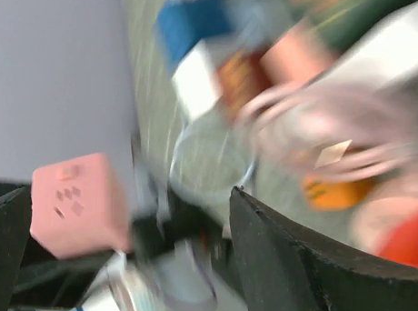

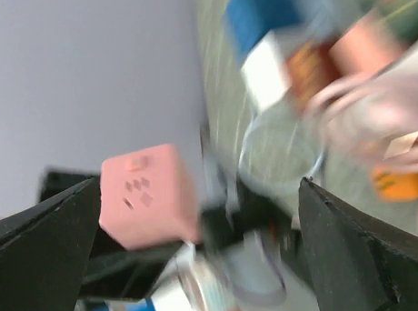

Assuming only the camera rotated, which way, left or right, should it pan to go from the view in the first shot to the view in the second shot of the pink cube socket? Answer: left
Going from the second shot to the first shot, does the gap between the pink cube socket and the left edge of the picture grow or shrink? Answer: shrink
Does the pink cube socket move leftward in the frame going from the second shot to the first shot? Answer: yes
